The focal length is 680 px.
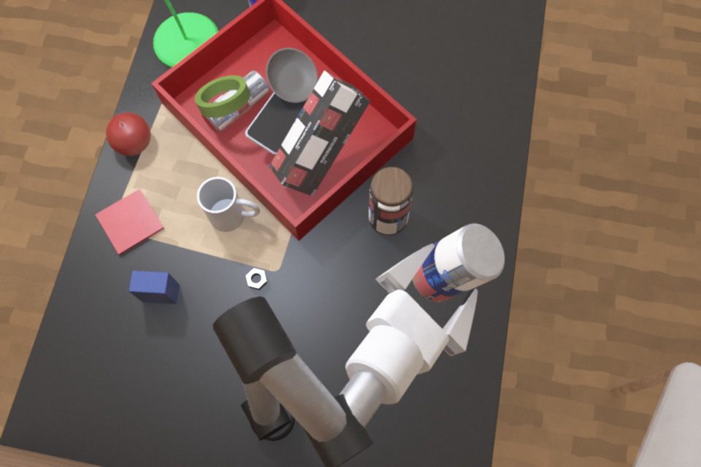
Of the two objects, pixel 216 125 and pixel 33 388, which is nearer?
pixel 33 388

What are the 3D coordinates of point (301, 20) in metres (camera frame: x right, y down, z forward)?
(-0.094, -0.413, 1.309)

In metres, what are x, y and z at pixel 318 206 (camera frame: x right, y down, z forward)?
(-0.057, -0.046, 1.178)

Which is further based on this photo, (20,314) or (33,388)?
(20,314)

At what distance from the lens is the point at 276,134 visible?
124.9 centimetres

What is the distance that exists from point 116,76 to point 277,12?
1.25 metres

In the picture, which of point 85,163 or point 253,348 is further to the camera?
point 85,163

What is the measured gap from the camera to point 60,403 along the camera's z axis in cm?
114.6

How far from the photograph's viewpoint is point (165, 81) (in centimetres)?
127.8

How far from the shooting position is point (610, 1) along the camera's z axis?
2482 millimetres

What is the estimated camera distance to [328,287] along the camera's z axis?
1.21 m

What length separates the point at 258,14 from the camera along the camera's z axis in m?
1.34

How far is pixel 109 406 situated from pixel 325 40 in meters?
0.77

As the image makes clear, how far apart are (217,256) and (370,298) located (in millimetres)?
288

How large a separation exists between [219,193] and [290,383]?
2.172ft

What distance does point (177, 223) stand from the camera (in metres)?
1.25

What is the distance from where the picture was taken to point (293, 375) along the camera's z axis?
0.63 metres
